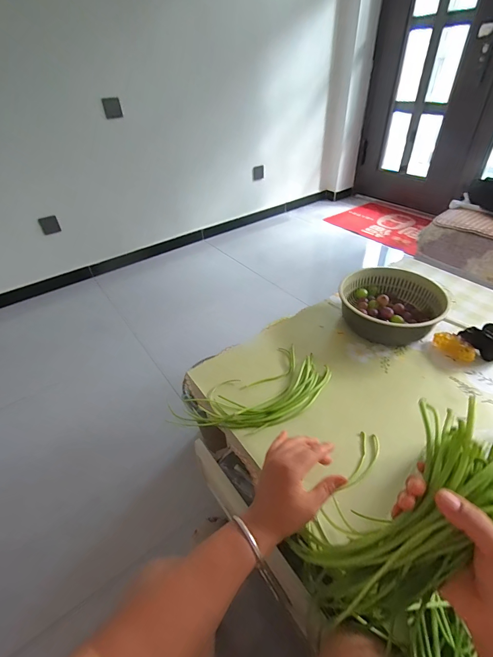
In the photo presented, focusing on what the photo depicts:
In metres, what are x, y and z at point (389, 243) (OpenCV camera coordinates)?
(0.977, -0.583, 2.170)

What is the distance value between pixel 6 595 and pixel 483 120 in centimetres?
352.6

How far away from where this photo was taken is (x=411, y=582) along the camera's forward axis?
0.29 metres

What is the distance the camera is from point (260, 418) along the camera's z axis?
54.4cm

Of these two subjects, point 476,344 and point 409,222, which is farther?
point 409,222

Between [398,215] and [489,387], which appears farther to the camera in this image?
[398,215]

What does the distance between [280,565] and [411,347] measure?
0.49m

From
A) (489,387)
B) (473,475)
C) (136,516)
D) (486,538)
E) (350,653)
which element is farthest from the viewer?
(136,516)

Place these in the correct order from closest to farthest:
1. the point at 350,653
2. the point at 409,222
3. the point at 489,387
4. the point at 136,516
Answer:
the point at 350,653 → the point at 489,387 → the point at 136,516 → the point at 409,222

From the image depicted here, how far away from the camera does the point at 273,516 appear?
37.8cm

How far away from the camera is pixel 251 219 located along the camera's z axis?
2.43 metres

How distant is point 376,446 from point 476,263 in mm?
1021

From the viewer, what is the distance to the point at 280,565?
572 millimetres

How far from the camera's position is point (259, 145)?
7.807 ft

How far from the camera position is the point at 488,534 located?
0.812 ft

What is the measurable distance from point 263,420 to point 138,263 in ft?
5.36

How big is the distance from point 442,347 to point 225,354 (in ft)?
1.46

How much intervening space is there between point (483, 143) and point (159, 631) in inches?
116.54

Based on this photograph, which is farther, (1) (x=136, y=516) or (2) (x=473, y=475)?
(1) (x=136, y=516)

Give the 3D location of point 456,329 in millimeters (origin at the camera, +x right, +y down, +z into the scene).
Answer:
(459, 2, 695)

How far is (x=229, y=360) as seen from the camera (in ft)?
2.19

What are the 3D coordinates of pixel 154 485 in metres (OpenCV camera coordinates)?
(-0.319, 0.545, 1.105)

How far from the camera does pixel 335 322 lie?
29.22 inches
